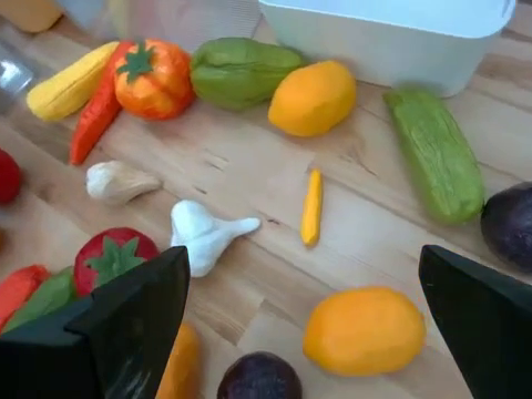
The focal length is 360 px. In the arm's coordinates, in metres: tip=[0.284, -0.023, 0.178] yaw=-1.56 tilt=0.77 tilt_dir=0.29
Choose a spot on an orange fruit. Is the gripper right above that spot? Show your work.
Orange fruit: at (364, 330)
Spot straight below the gripper: (343, 306)
Offset right in the picture ≈ 0.012 m
Offset up in the picture ≈ -0.015 m
Picture right, in the arm's axes = (cos(yaw), sin(yaw)) = (cos(-1.56), sin(-1.56)) = (0.011, -1.000)
Picture up, in the arm's axes = (-sin(yaw), cos(yaw)) = (1.000, 0.011)
Move = offset right × picture right + offset up × picture up = 0.012 × (0.011, -1.000) + (-0.015) × (1.000, 0.011) = (-0.015, -0.012) m
New position = tip + move = (0.284, -0.023) + (-0.015, -0.012) = (0.269, -0.035) m
Length of the move = √((-0.015)² + (-0.012)²) = 0.019 m
Lined up (within 0.02 m)? 0.019 < 0.02, so yes
